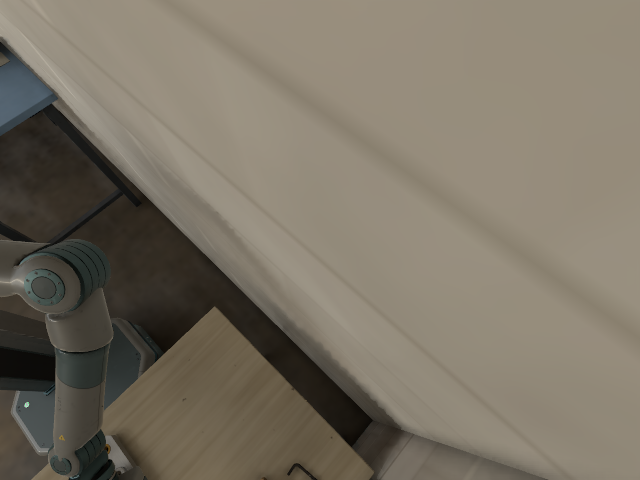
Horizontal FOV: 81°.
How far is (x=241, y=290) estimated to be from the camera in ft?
6.62

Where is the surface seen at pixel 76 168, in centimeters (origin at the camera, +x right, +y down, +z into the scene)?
(-154.3, -45.3, 236.1)

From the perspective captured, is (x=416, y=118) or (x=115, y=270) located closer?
(x=416, y=118)

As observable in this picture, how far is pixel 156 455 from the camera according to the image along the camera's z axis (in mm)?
955

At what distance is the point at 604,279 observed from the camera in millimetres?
134

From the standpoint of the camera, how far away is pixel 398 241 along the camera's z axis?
231 millimetres

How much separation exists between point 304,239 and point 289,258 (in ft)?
0.42

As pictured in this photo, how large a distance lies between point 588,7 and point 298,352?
6.272 feet

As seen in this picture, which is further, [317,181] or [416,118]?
[317,181]

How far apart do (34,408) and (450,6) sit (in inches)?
80.90

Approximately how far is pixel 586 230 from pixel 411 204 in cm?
8.0

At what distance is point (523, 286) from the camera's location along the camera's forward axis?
171 millimetres

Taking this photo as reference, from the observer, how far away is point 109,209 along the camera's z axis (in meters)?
2.24

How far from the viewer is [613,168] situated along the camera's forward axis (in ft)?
0.34

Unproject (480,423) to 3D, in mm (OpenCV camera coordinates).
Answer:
(171, 195, 397)

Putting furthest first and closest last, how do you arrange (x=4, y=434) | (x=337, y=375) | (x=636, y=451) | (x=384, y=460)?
(x=4, y=434)
(x=337, y=375)
(x=384, y=460)
(x=636, y=451)

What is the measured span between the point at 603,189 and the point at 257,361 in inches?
40.67

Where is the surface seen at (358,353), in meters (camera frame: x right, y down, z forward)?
(0.068, 0.200, 0.655)

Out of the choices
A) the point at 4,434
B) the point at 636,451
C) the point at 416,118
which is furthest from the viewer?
the point at 4,434

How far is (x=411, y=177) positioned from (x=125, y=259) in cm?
224.6

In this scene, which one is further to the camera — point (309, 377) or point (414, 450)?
point (309, 377)

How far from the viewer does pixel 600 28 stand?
0.08 metres

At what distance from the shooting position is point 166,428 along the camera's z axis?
980 mm
